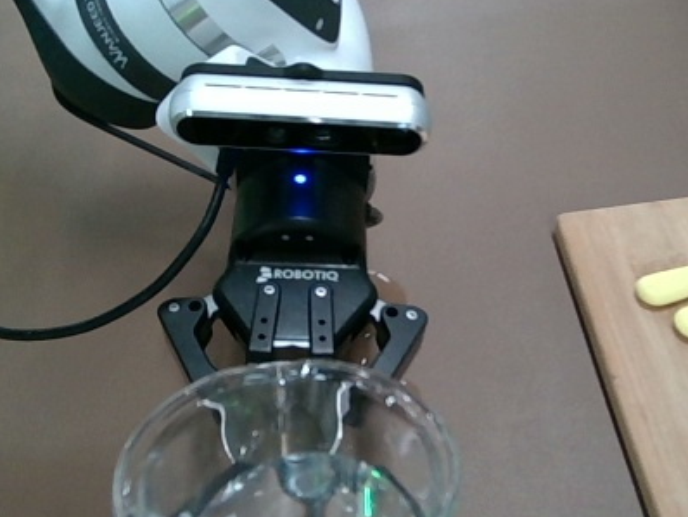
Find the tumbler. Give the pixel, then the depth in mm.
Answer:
(287, 512), 129 mm

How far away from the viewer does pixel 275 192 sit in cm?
26.9

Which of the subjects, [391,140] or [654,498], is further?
[654,498]

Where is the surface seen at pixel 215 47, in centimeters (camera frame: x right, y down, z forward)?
(-5.6, -9.2, 29.1)

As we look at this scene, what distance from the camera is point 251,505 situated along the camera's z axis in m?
0.131

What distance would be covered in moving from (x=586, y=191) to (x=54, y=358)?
0.392 meters

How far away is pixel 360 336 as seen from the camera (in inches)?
10.30

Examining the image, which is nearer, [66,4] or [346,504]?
[346,504]

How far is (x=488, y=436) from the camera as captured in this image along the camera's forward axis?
38.2cm

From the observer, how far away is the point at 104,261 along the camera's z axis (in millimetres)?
503

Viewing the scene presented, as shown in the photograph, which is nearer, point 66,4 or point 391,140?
point 391,140

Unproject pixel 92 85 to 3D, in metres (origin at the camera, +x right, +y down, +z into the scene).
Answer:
(-0.123, -0.085, 0.327)

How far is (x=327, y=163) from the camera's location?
0.274 m

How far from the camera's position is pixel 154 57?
302 millimetres

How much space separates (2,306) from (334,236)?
1.090 ft

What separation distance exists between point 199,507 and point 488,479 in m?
0.273

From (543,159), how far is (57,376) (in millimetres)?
382

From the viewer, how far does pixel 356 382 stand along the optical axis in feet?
0.454
